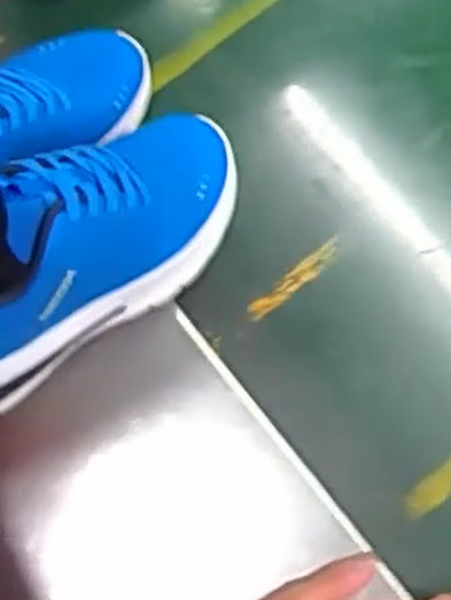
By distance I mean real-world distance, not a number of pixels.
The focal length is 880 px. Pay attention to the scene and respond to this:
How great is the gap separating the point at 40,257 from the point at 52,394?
0.179 meters

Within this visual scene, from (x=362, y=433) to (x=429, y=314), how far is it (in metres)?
0.096

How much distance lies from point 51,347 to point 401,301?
0.827 ft

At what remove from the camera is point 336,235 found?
24.59 inches

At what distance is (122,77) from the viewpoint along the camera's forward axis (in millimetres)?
574

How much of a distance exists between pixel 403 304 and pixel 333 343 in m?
0.057

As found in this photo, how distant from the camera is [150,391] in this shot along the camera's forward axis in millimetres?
602

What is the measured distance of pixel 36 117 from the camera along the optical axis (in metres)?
0.504

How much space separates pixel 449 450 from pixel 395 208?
0.168 metres

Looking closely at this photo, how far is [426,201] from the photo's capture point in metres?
0.627

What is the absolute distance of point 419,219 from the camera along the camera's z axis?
62.6cm

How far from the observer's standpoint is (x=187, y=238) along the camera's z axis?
0.534m

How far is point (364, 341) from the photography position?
1.997ft

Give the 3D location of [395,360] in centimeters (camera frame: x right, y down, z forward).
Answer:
(11.4, 4.0, 60.7)

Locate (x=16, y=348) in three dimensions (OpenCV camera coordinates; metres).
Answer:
(-0.112, 0.025, 0.474)

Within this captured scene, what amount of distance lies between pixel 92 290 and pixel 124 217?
0.046 meters

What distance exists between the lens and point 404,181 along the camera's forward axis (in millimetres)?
630

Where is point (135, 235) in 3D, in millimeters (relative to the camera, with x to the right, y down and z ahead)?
(-50, -37, 493)
